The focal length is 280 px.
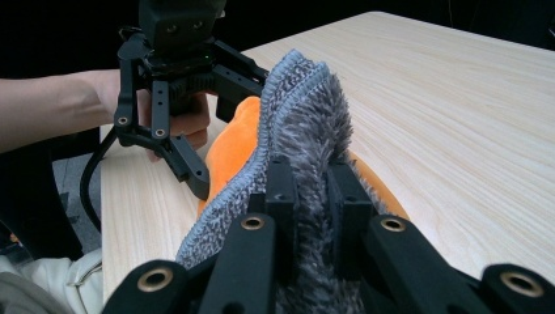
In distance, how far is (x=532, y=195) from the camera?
0.223 metres

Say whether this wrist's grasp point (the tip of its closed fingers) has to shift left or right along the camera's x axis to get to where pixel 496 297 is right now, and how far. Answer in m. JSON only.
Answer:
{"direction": "right", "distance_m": 0.031}

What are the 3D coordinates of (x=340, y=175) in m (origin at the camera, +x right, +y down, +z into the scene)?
(0.019, 0.005, 0.086)

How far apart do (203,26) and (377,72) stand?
29.3 centimetres

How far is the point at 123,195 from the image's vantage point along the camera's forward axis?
290 mm

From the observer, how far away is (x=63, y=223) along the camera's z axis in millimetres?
432

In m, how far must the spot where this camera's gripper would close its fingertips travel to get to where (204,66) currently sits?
0.135

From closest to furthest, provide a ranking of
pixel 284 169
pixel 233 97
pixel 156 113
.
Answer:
pixel 284 169 → pixel 156 113 → pixel 233 97

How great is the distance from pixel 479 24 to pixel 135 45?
157.5 centimetres

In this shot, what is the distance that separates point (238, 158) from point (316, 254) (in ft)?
0.227

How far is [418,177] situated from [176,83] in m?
0.217

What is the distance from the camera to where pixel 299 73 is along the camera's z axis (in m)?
0.101

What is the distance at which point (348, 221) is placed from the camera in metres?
0.072

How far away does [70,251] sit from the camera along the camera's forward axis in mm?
445

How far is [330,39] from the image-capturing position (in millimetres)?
537

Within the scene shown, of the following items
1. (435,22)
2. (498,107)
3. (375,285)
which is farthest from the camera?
(435,22)

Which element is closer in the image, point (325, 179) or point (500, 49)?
point (325, 179)

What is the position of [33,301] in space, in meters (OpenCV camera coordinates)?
(-0.244, 0.145, 0.284)

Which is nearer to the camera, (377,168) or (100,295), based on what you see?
(377,168)

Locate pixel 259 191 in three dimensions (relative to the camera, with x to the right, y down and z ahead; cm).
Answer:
(-0.5, 1.1, 9.4)

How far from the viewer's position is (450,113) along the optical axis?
31.9 cm

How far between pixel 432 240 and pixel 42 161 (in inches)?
18.15

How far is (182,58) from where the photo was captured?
0.203 metres

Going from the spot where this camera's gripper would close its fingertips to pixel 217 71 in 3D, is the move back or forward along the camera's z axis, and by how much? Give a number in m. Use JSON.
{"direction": "forward", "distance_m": 0.099}

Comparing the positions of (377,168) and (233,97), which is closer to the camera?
(233,97)

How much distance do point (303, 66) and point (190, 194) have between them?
21.1 cm

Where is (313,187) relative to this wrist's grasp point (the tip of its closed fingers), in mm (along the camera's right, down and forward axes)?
(3, 1, -24)
